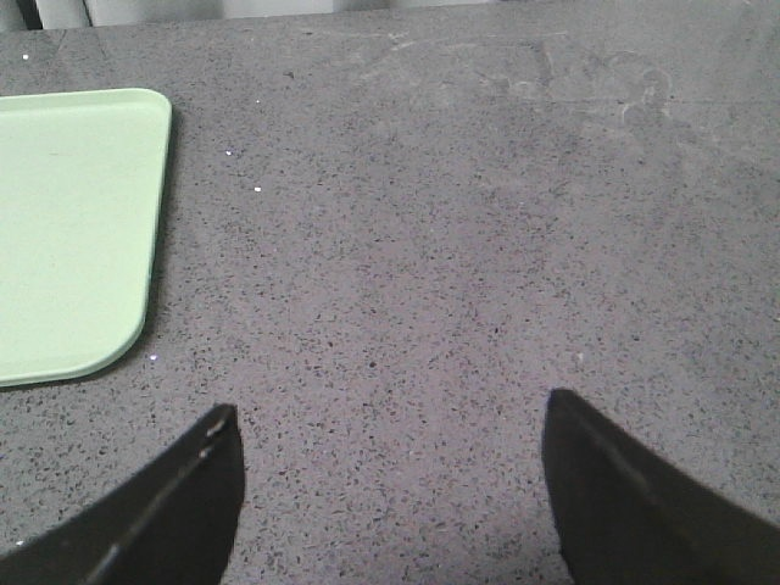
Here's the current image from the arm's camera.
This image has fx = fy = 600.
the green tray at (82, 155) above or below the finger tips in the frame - Above
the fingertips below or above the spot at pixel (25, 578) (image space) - Above
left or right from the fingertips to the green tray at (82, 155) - Left
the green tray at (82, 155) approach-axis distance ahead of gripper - 34.4 cm
